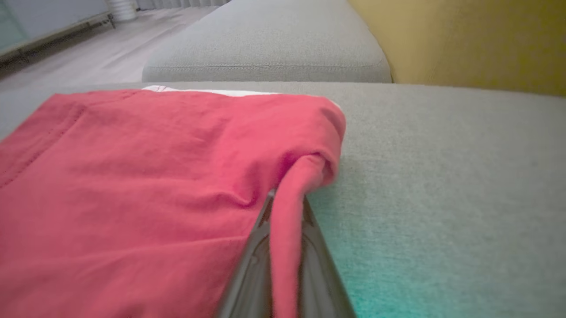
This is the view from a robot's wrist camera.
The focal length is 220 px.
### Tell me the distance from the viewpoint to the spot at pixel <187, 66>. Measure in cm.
The spot at pixel <187, 66> has a depth from the camera of 45 centimeters.

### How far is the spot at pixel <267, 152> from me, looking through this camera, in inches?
Along the camera's viewing axis, the spot at pixel <267, 152> is 4 inches out.

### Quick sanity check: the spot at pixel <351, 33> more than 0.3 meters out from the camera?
yes

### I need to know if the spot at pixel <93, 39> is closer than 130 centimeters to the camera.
no

